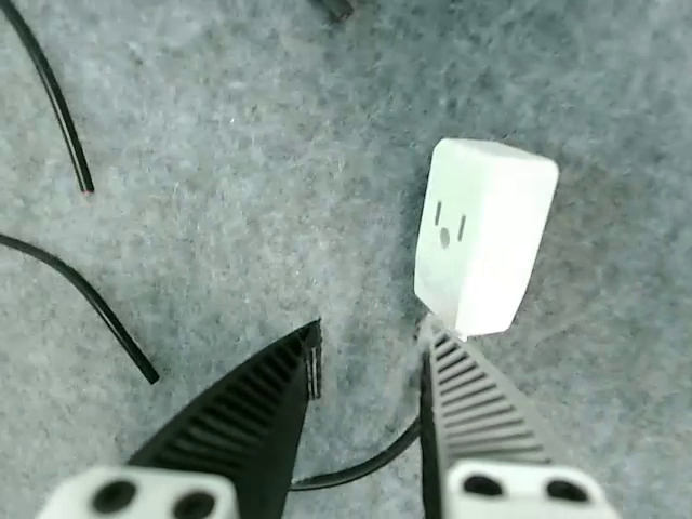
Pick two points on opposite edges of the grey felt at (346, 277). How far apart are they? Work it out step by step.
Real span: about 14.8 cm
Opposite edges: (346, 22), (346, 463)
Span in the image = 463 - 22 = 441 px
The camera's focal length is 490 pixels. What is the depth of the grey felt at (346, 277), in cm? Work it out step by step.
Depth = focal length * real span / span in the image = 490 * 14.8 / 441 = 16.4 cm
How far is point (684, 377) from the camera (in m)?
0.145
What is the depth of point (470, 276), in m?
0.118
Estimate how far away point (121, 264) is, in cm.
18.0
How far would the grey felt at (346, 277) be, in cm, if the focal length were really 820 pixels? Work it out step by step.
Depth = focal length * real span / span in the image = 820 * 14.8 / 441 = 27.5 cm
